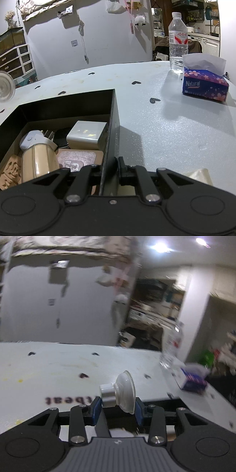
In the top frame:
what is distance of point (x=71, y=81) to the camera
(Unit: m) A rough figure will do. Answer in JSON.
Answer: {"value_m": 0.48}
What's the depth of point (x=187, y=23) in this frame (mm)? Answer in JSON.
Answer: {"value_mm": 2309}
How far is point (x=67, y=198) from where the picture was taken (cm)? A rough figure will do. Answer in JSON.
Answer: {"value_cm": 5}
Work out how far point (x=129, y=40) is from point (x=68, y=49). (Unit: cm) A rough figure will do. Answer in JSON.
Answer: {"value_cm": 53}
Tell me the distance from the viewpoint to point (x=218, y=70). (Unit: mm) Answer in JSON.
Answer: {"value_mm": 248}
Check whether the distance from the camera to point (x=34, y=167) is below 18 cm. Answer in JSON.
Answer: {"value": true}
